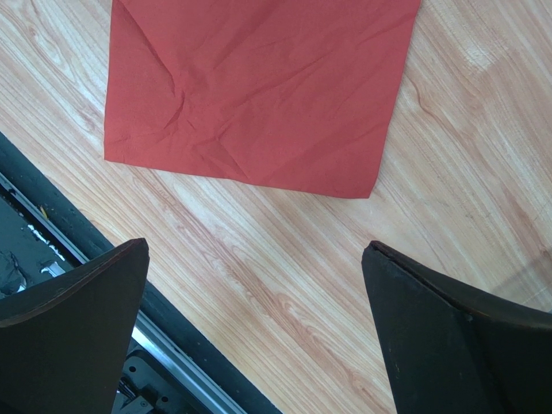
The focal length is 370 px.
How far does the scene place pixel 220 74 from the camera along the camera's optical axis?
0.256 metres

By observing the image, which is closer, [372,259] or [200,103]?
[372,259]

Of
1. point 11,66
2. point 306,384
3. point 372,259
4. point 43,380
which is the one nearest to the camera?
point 43,380

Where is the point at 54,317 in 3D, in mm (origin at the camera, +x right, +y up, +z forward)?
(-50, -25, 81)

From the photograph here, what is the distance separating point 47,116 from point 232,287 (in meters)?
0.194

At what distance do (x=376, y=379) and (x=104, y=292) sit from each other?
11.29 inches

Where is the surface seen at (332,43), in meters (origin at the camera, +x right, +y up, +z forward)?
(0.038, 0.110, 0.251)

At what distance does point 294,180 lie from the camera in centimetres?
27.6

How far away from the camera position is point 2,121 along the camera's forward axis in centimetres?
26.8

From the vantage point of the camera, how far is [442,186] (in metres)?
0.279

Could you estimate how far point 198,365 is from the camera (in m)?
0.328

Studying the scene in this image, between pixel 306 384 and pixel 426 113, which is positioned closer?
pixel 426 113

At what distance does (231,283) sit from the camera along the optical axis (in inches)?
11.91

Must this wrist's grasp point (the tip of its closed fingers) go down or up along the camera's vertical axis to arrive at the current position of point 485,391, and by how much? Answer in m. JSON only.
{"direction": "down", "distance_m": 0.019}

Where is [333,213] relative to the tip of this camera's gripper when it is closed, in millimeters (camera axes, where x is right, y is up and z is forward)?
(52, 12, 136)

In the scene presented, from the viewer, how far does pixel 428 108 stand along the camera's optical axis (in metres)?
0.264

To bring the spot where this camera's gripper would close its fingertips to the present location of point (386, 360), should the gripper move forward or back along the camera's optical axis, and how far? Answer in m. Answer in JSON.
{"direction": "back", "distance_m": 0.022}

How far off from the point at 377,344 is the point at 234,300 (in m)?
0.126

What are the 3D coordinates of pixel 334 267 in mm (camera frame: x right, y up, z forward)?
(46, -48, 297)

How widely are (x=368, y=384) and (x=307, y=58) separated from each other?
0.273m

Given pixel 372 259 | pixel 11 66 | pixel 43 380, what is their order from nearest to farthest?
1. pixel 43 380
2. pixel 372 259
3. pixel 11 66

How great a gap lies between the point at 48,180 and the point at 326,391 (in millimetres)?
295

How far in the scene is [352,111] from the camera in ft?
0.857

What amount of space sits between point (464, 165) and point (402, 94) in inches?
2.75

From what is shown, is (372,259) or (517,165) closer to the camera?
(372,259)

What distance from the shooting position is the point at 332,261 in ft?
0.971

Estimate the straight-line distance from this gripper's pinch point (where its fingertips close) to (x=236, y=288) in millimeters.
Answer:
164
